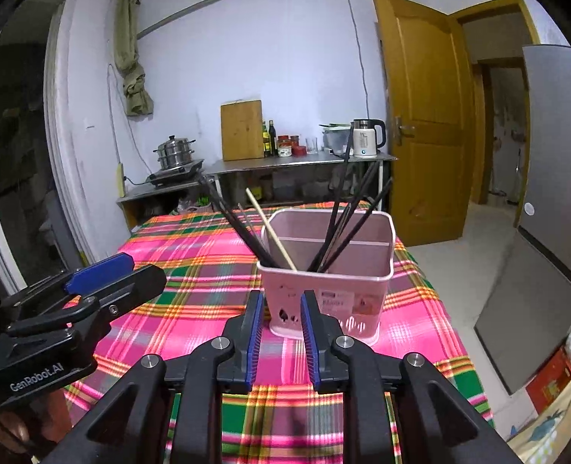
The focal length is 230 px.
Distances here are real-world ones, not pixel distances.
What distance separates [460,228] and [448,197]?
388mm

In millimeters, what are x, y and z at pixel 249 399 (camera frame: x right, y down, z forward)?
(-39, 183, 206)

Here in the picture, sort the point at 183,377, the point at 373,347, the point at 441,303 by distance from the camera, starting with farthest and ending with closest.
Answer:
the point at 441,303 → the point at 373,347 → the point at 183,377

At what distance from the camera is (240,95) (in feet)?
4.89

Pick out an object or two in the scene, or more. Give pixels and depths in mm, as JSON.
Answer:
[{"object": "pink plastic utensil holder", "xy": [327, 303], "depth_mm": 243}]

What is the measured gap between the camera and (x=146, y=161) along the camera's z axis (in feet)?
5.28

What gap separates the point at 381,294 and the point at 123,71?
82.10 inches

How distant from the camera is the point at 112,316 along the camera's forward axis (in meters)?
0.09

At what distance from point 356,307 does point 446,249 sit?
184.0 cm

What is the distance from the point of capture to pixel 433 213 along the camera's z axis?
5.123ft

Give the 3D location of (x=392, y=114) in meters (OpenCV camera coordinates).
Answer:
(0.689, -0.753, 1.248)

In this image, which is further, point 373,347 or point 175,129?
point 175,129

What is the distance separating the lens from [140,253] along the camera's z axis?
52.8 centimetres

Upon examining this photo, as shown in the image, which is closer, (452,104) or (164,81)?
(452,104)

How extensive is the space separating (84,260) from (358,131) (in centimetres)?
198.0

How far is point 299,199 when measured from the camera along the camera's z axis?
5.556 ft

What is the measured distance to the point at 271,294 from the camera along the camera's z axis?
0.871 ft

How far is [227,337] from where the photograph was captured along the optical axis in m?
0.08
